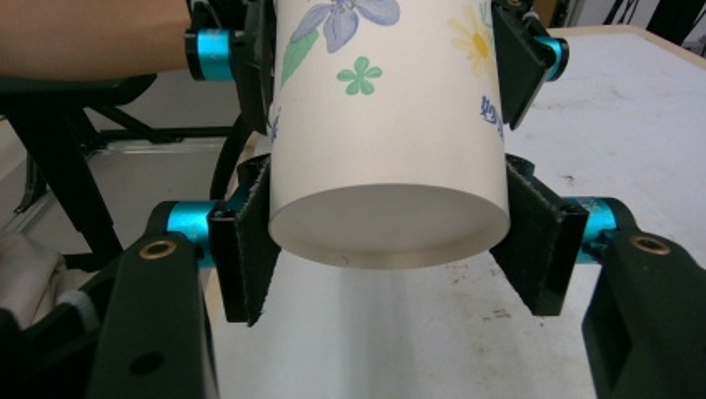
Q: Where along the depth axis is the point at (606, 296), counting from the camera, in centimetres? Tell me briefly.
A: Approximately 7.2 centimeters.
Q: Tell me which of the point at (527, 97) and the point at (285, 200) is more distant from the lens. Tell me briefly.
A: Probably the point at (527, 97).
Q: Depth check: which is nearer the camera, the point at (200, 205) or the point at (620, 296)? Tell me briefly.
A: Pretty sure it's the point at (620, 296).
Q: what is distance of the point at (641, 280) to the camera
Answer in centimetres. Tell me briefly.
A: Looks like 6.2 centimeters.
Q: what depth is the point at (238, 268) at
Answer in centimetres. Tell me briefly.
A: Close to 7.8 centimeters.
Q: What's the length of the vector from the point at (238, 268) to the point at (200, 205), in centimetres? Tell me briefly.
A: I get 1.9 centimeters.
